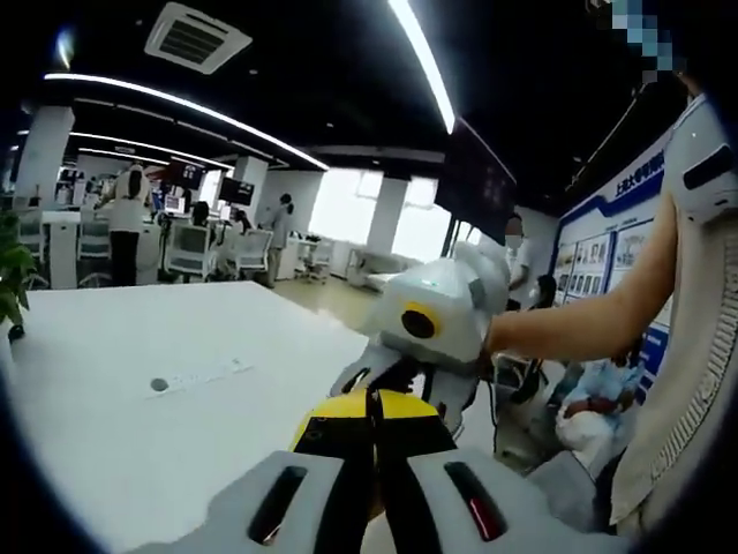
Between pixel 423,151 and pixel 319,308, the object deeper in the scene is pixel 423,151.
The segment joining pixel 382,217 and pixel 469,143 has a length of 15ft.
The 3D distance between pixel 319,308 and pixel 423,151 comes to 11ft.
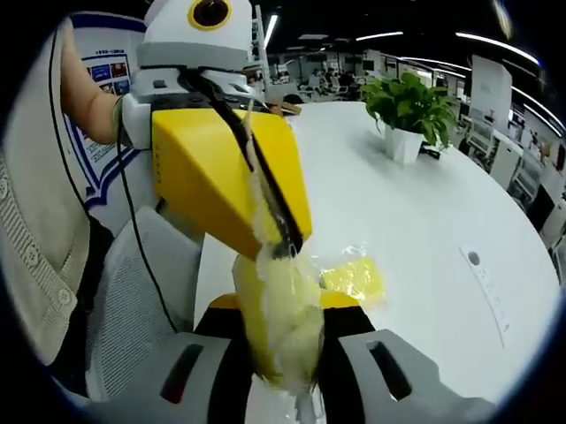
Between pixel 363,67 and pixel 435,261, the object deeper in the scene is pixel 363,67.
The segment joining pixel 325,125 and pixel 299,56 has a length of 17ft.
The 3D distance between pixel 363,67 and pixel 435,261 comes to 20ft.
